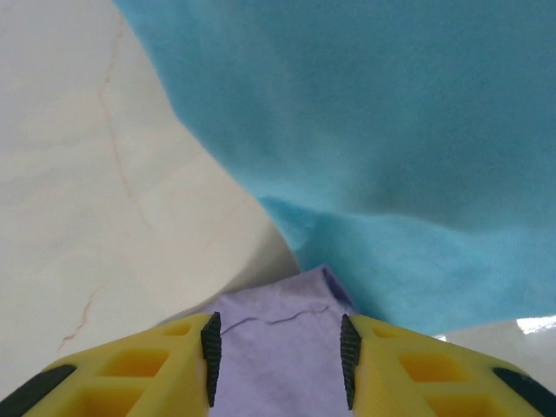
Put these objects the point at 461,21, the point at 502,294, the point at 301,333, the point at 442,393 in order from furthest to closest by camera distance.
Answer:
the point at 301,333, the point at 502,294, the point at 461,21, the point at 442,393

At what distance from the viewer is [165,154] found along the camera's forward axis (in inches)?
5.83

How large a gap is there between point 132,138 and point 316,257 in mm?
96

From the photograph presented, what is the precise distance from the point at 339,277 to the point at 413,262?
0.027 m

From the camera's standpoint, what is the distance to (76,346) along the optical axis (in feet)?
0.678

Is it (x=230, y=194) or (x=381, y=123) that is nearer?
(x=381, y=123)

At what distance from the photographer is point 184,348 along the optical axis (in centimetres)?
7.1

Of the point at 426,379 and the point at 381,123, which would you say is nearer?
the point at 426,379

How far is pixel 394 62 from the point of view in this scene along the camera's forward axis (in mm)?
91

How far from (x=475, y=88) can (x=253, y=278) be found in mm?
111

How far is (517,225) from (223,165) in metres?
0.091

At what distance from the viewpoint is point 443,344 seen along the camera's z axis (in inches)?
2.84

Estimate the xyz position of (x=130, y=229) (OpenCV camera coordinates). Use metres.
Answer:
(-0.071, 0.010, 0.167)

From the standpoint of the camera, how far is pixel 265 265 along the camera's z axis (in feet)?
0.495

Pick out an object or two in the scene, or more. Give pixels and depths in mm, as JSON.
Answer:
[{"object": "light blue t-shirt", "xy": [391, 130], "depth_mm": 97}]

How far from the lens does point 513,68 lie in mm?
84

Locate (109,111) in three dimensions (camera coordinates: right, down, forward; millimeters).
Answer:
(-74, -43, 150)

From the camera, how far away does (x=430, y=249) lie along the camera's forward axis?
0.112 metres
